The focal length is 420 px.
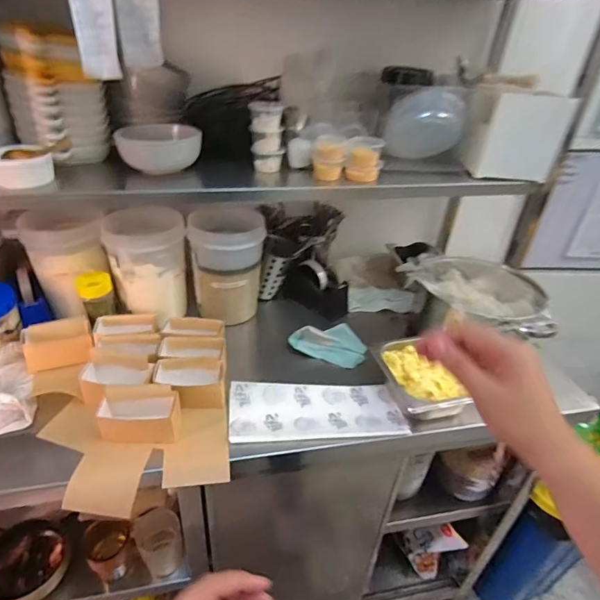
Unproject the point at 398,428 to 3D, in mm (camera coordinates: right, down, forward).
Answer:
(166, 219, 722)

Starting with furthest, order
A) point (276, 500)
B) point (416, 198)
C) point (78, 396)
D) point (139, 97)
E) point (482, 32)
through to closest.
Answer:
point (276, 500)
point (416, 198)
point (482, 32)
point (139, 97)
point (78, 396)

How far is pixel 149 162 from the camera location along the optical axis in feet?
2.462

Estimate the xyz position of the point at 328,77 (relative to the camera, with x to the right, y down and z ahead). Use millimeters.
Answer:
(57, -472, 897)

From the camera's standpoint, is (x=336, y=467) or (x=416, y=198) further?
(x=336, y=467)

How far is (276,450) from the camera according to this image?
2.246 ft

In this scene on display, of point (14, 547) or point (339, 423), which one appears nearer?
point (339, 423)

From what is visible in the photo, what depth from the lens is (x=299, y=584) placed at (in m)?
1.245

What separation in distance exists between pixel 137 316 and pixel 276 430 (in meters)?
0.362

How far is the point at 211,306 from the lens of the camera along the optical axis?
2.900ft

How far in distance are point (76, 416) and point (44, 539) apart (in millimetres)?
369

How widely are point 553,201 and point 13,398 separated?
5.048ft

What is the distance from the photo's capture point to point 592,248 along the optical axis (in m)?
1.404

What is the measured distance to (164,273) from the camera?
814 mm

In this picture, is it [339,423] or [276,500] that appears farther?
[276,500]

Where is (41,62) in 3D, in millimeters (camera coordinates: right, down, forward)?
(-416, -381, 655)

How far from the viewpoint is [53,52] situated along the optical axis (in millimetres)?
653

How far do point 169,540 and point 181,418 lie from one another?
14.02 inches

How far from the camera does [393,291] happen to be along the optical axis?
3.555 feet

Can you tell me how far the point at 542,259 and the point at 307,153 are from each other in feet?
3.648

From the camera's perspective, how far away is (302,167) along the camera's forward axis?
0.821m

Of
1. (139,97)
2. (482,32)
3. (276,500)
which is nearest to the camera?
(139,97)

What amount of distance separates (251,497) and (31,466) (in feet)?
2.088
